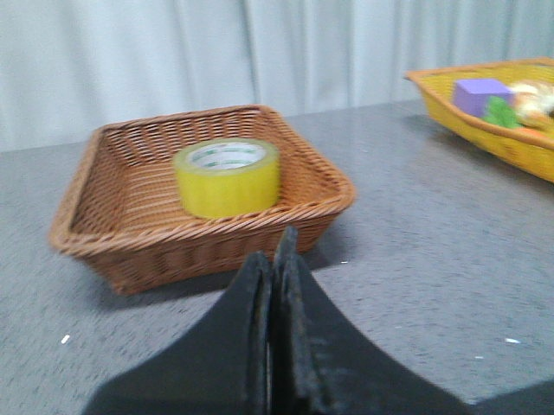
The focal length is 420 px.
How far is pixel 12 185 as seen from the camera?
1.930ft

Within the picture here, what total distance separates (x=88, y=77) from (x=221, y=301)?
720 mm

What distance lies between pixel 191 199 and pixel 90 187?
0.324 ft

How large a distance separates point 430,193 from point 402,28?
45.4 centimetres

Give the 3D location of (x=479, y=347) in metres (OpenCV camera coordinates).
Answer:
(0.131, 0.103, 0.278)

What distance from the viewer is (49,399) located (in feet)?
0.859

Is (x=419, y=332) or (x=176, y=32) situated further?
(x=176, y=32)

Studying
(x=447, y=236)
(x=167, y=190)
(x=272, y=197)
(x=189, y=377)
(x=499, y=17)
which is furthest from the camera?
(x=499, y=17)

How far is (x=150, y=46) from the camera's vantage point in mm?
709

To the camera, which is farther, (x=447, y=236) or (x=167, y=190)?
(x=167, y=190)

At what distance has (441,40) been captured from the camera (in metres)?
0.864

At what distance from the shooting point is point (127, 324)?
1.042 ft

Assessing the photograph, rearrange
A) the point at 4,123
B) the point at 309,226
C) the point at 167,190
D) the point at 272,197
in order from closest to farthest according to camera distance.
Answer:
the point at 309,226
the point at 272,197
the point at 167,190
the point at 4,123

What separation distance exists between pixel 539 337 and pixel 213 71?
2.053 feet

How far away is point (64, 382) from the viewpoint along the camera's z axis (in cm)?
27.3

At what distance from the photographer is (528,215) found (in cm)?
42.4

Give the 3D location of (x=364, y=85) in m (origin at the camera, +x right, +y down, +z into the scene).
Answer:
(0.172, -0.204, 0.839)

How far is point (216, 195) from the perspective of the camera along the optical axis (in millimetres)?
411

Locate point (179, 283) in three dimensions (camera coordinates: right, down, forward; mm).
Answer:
(-82, 79, 355)

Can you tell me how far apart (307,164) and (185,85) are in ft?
1.298

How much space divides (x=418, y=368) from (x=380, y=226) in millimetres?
177

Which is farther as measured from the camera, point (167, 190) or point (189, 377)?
point (167, 190)

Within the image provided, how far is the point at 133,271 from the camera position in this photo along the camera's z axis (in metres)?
0.328
